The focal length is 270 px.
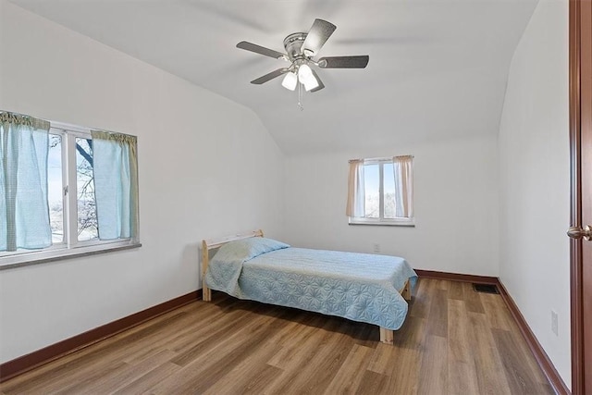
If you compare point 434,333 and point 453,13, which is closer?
point 453,13

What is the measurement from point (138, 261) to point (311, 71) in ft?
8.14

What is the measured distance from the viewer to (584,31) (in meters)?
1.30

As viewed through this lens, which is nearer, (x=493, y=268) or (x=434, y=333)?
(x=434, y=333)

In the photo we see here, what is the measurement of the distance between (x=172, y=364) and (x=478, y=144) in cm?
445

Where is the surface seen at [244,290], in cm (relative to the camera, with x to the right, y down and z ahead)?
(-58, 105, 310)

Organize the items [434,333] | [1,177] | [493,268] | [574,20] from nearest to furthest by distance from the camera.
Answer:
[574,20] < [1,177] < [434,333] < [493,268]

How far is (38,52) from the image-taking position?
6.95 ft

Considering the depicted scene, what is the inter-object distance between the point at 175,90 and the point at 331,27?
6.95 feet

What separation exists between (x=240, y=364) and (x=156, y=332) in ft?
3.37

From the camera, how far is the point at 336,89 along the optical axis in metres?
3.52

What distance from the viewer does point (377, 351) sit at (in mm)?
2254

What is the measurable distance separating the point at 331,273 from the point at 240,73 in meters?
2.39

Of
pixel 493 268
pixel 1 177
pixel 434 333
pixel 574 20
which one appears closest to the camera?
pixel 574 20

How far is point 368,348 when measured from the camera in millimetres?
2297

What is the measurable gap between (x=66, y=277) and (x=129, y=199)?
0.82 metres

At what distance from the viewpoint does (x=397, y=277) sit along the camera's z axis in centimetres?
272

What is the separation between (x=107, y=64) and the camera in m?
2.54

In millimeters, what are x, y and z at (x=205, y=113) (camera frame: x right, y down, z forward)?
(-1167, -1089, 3557)

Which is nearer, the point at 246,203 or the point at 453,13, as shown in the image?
the point at 453,13

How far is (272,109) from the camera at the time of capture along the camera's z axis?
429cm

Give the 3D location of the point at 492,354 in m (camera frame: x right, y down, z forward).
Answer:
(1.53, 1.23, 2.14)

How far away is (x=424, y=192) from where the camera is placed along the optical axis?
13.9 ft
